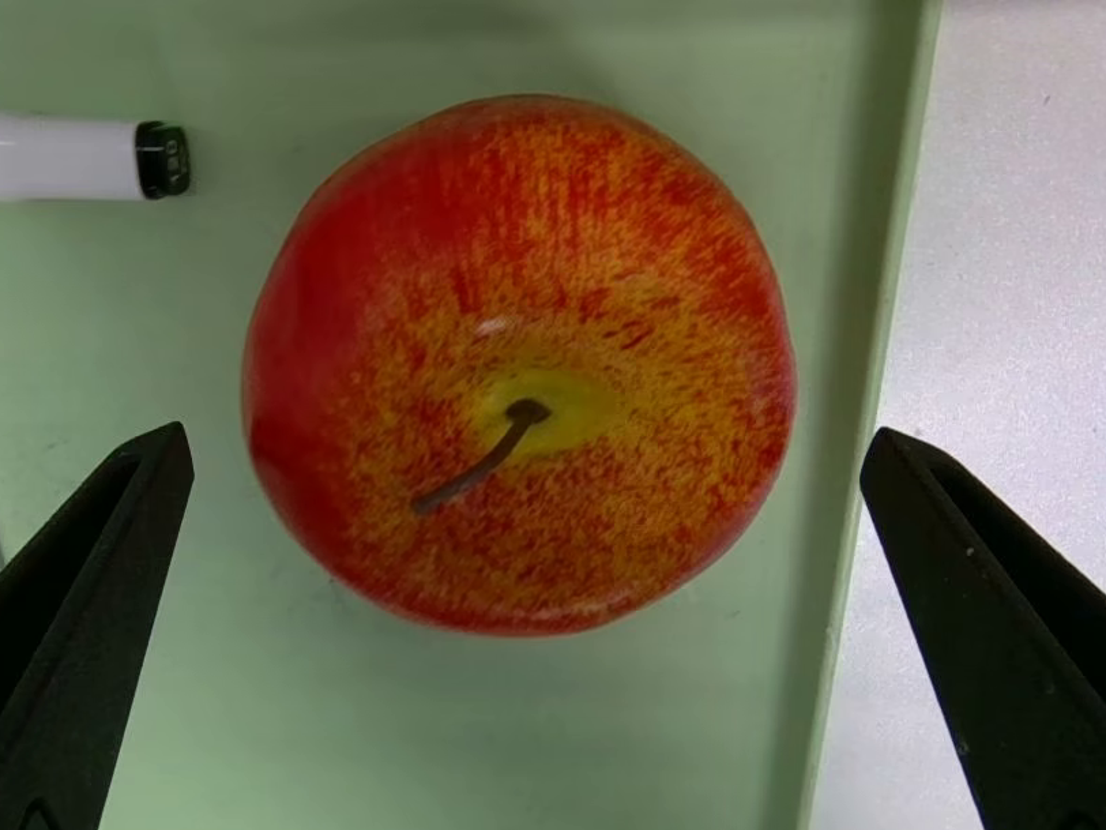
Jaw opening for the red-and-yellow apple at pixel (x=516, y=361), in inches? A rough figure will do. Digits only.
3
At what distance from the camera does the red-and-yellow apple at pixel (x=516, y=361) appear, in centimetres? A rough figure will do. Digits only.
11
